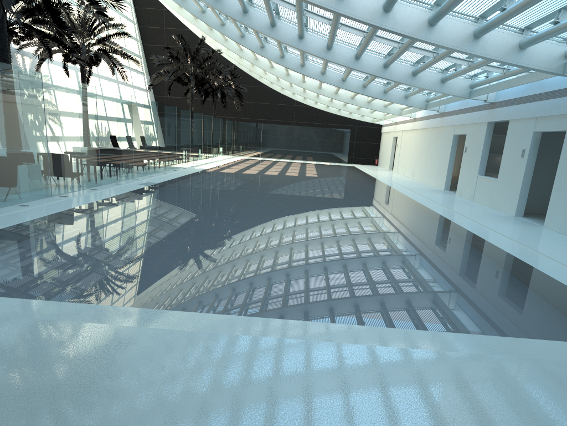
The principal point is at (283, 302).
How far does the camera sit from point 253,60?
26.7 meters

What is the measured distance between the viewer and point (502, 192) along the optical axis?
47.9 ft

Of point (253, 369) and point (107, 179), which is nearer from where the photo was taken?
point (253, 369)

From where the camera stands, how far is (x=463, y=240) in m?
9.69

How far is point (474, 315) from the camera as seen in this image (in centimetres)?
530

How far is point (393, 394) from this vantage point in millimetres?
3397

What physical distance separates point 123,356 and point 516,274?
5.95 meters

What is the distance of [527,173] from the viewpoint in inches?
522

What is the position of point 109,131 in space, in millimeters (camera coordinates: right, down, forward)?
(-5148, -5054, 14272)

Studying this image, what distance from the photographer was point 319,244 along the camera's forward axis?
8339 millimetres

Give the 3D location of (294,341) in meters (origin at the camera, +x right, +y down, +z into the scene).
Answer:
(0.10, 0.34, 4.17)

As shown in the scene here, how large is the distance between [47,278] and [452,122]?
19012 millimetres

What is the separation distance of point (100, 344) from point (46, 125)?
29.7ft

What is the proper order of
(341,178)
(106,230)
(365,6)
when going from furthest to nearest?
(341,178)
(365,6)
(106,230)

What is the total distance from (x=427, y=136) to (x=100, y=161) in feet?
55.6

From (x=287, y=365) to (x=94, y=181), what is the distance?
1180 centimetres

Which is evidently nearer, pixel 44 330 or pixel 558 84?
pixel 44 330

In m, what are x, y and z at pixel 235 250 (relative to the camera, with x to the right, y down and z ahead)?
(-0.75, -0.82, 7.51)

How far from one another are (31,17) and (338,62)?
10.1 m

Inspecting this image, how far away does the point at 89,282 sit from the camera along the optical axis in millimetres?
5511

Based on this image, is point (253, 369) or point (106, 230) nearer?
point (253, 369)

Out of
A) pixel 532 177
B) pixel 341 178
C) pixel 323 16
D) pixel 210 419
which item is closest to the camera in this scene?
pixel 210 419

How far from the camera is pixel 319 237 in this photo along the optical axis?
8.96 m
